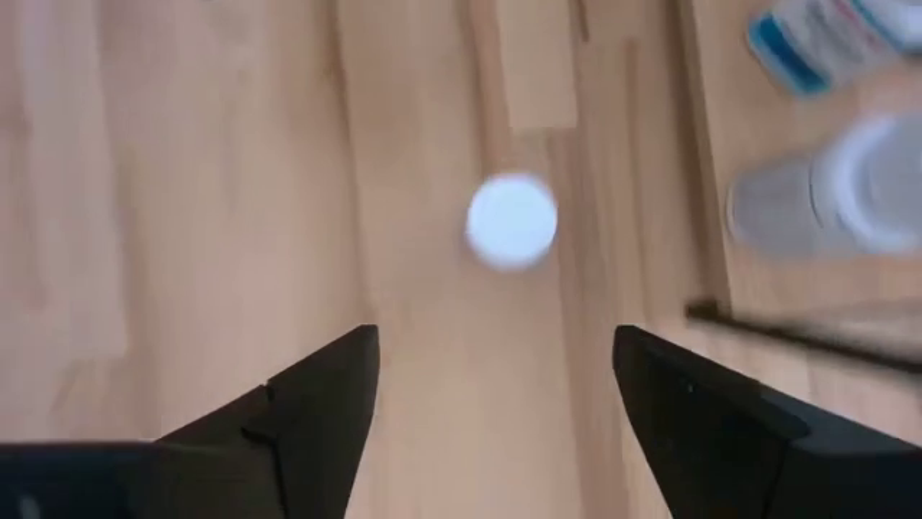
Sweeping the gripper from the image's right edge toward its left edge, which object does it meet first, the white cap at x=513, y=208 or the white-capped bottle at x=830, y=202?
the white-capped bottle

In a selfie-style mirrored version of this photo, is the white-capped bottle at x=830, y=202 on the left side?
yes

